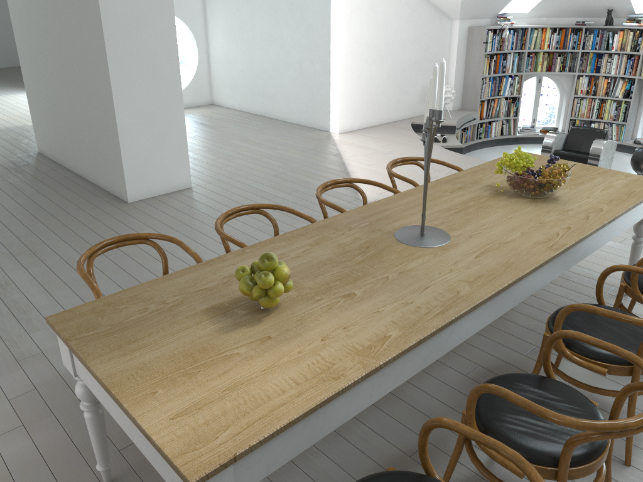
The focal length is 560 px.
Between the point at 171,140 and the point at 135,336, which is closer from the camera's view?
the point at 135,336

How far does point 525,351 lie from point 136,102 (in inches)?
158

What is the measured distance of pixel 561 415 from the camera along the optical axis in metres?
1.65

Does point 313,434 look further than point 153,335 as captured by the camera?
No

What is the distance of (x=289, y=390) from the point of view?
1.63 metres

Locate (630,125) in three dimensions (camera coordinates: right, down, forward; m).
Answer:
(5.30, -1.69, 9.57)

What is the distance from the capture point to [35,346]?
321cm

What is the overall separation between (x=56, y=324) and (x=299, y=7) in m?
6.98

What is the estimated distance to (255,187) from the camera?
583cm

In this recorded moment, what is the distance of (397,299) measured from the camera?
83.4 inches

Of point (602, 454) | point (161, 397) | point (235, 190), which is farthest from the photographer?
point (235, 190)

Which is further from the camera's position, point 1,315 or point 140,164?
point 140,164

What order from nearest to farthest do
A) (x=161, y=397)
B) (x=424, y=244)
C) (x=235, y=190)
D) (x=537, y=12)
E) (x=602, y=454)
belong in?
(x=161, y=397) → (x=602, y=454) → (x=424, y=244) → (x=235, y=190) → (x=537, y=12)

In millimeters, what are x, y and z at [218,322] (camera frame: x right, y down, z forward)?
(-364, 349, 1972)

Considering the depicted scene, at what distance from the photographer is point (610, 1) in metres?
9.04

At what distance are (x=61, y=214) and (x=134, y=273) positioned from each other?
1.58m

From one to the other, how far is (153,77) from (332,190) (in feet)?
6.73

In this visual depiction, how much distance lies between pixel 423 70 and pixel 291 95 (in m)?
2.20

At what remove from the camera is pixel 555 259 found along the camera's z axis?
8.50 ft

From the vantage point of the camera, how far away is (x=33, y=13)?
5995 millimetres

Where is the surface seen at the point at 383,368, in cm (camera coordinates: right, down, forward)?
(21, 48, 184)

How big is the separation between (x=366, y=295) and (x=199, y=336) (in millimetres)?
647

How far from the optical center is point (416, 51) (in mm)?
8736
